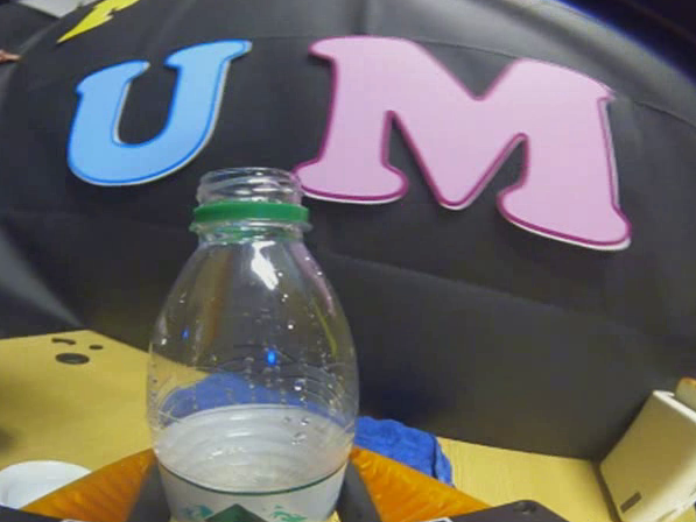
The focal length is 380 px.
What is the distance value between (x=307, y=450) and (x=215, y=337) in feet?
0.142

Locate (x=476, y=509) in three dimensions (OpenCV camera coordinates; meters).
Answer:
(0.044, 0.076, 0.086)

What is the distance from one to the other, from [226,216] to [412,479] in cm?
11.0

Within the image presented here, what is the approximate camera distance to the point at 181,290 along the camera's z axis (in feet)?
0.326

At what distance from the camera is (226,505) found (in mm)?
82

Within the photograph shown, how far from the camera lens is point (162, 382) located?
9.1 cm

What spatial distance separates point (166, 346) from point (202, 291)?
20 mm

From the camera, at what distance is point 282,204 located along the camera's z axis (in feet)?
0.350

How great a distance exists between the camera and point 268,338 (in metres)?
0.094

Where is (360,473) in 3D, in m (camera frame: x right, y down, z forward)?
(0.009, 0.080, 0.113)

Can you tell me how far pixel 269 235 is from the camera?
4.14 inches

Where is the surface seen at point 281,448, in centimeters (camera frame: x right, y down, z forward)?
(-1.5, 5.5, 8.8)

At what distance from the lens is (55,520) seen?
1.93 inches

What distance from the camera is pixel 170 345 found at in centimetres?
9.3

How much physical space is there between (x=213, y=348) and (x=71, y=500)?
0.069 meters

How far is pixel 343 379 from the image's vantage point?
10.4cm
